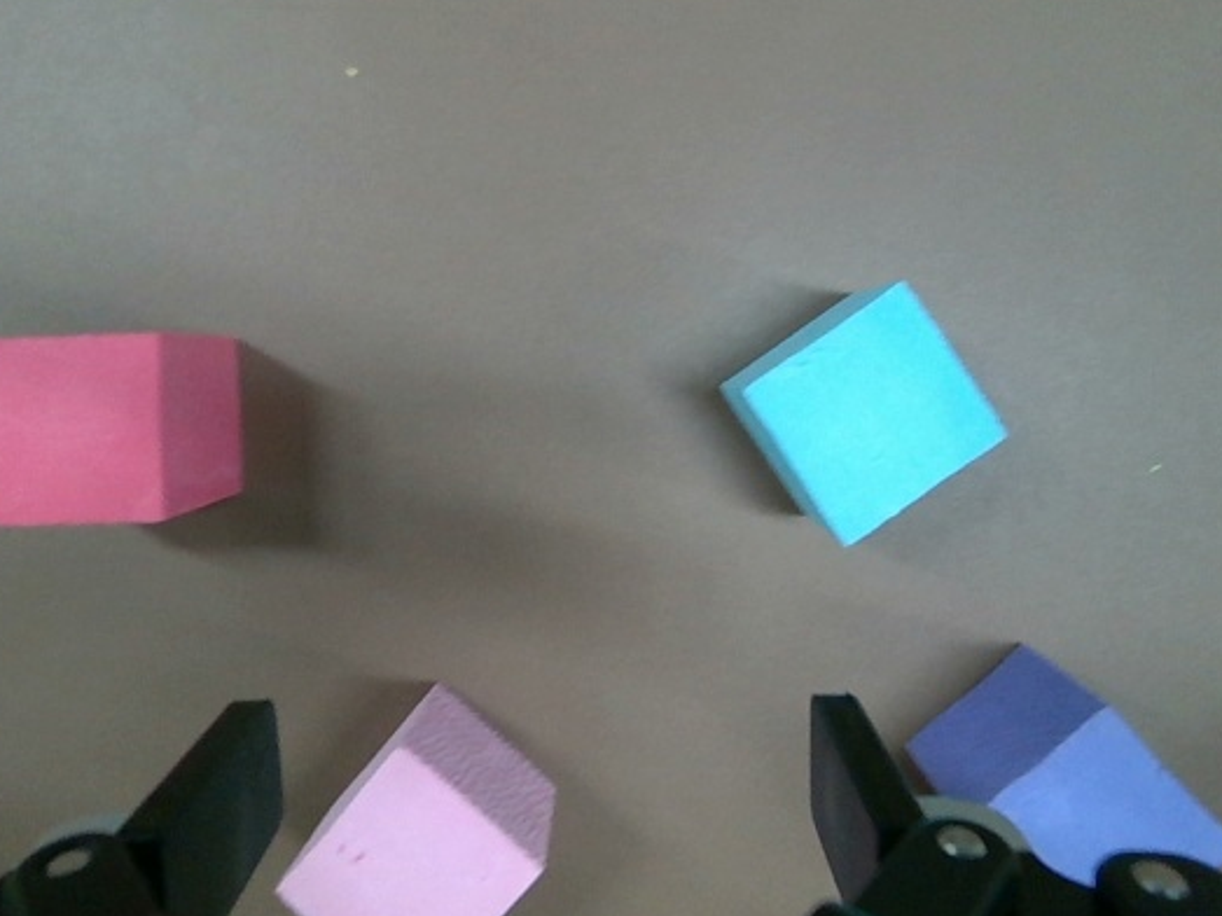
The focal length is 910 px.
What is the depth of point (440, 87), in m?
0.34
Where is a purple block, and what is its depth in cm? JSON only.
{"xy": [1033, 748], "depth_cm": 28.3}
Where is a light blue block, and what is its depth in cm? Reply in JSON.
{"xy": [863, 410], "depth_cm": 27.5}
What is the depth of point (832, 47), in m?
0.33
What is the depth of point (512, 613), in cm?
33.8
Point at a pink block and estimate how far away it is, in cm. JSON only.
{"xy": [431, 844], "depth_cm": 28.0}
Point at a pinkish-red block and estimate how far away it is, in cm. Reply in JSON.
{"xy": [103, 428], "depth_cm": 27.9}
